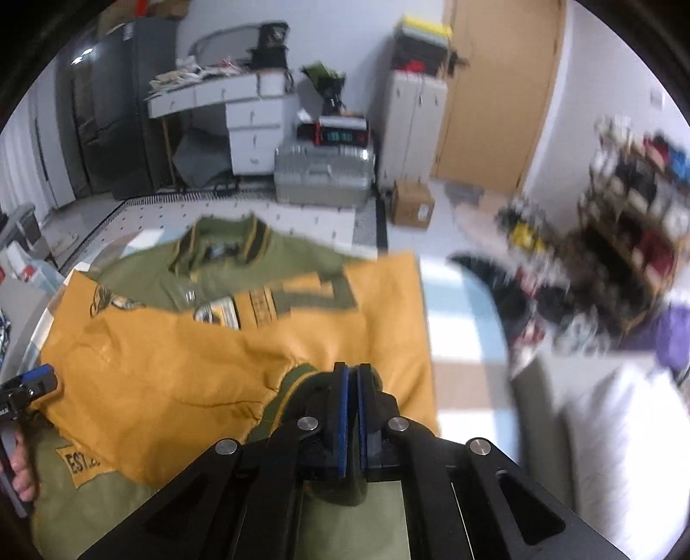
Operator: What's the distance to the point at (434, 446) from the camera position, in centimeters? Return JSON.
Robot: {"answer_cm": 6.4}
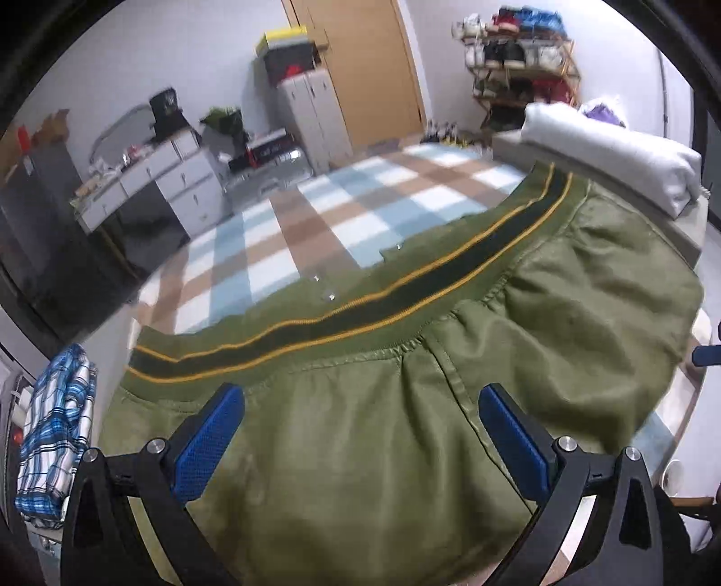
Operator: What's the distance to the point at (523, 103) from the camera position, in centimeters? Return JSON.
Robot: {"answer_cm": 98.8}
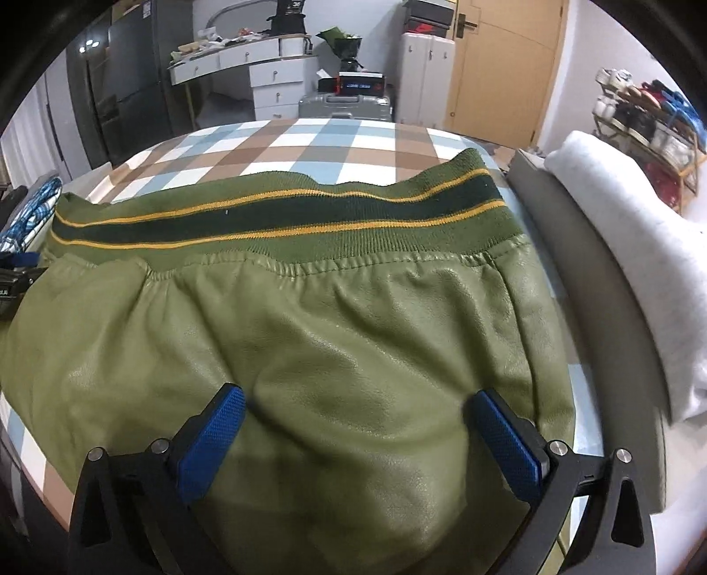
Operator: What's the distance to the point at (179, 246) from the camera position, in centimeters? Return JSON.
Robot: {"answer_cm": 16.9}
